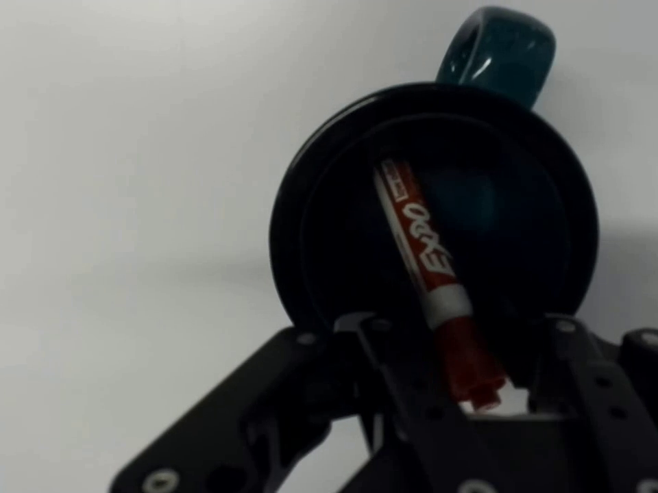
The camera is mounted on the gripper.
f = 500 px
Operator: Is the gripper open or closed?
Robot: It looks open.
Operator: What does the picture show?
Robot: A black gripper is over a dark teal mug with a red and white Expo marker in it, on a pale surface.
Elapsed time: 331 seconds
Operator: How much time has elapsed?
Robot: 331 seconds have elapsed.
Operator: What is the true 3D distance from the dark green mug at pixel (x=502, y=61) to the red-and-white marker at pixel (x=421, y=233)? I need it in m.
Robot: 0.061 m
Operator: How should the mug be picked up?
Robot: Grip it by the handle or rim and keep it upright so that nothing falls out.
